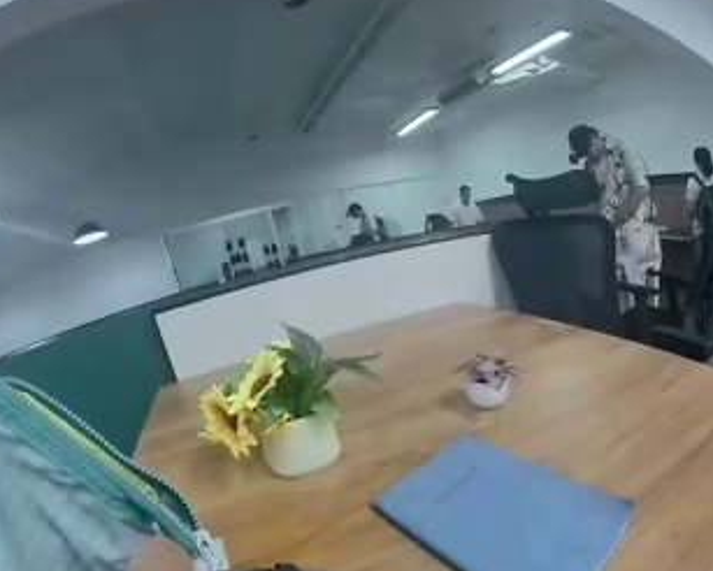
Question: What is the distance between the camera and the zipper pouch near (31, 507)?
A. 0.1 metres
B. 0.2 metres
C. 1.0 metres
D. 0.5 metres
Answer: A

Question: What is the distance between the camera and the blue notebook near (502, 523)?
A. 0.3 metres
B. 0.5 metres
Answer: A

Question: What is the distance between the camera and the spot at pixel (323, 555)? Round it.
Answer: 0.3 metres

